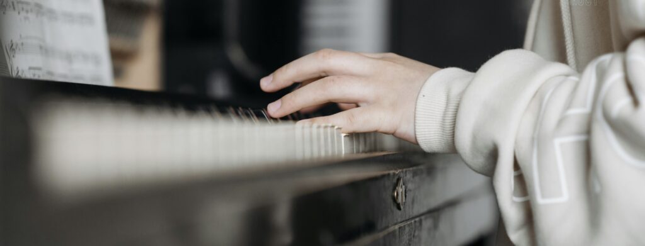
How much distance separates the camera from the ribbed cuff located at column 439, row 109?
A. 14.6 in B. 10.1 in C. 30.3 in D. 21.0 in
C
